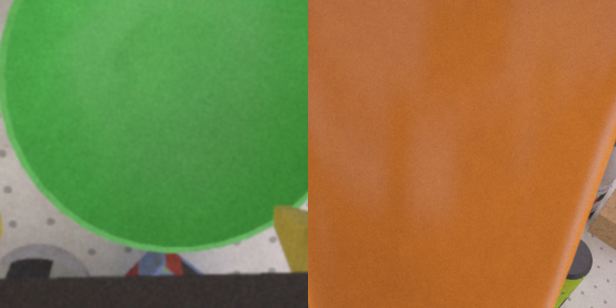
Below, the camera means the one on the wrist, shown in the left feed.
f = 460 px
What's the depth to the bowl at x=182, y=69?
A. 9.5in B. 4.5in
A.
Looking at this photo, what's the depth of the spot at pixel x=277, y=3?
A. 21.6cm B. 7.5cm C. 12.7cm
A.
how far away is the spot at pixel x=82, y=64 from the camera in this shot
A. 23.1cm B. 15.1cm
A.
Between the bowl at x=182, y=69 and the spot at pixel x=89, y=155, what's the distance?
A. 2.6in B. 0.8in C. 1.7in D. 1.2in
A.
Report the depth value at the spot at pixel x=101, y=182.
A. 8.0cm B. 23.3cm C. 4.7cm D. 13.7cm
B.
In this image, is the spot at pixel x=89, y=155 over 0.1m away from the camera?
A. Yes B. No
A.
